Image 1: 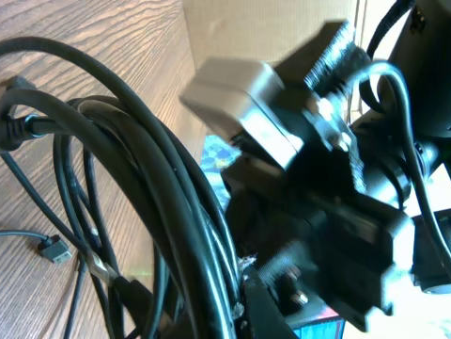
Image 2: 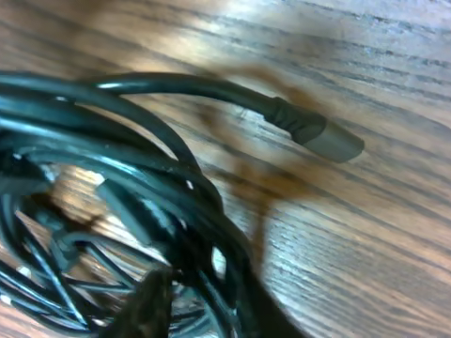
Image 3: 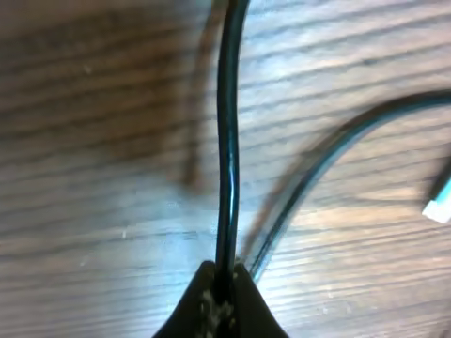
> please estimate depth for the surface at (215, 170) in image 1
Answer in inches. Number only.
37.6
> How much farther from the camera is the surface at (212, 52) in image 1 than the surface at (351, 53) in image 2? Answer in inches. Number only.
27.6
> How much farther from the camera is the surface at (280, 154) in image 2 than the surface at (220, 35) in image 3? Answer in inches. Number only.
0.9
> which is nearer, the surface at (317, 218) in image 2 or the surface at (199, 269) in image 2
surface at (199, 269) in image 2
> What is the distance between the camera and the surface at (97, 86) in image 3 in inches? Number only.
3.6
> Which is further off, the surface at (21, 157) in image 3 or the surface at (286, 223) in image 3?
surface at (286, 223) in image 3
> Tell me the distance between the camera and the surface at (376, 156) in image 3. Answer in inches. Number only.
4.6
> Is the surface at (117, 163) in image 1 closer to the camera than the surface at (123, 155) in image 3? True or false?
true
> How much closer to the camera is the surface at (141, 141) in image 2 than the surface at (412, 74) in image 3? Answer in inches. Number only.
1.1
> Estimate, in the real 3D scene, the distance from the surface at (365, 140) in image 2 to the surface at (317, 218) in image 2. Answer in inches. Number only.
1.3
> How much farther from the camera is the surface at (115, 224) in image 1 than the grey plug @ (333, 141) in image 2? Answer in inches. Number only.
9.3
